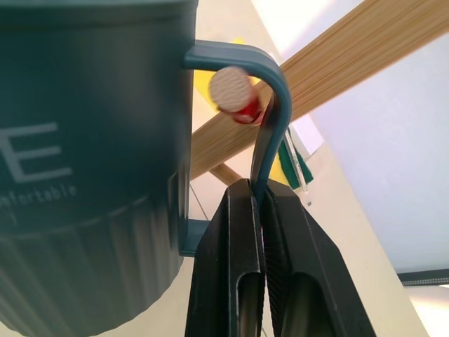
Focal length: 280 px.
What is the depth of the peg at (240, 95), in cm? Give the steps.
Real size ≈ 1.1 cm
Opposite edges: (217, 107), (255, 88)
Size in pixels = sqrt((255 - 217)^2 + (107 - 88)^2) = 42 px
Depth = focal length * real size / size in pixels = 280 * 1.1 / 42 = 7.3 cm
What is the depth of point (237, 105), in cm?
7.2
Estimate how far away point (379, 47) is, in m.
0.100
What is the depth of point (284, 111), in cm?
7.2
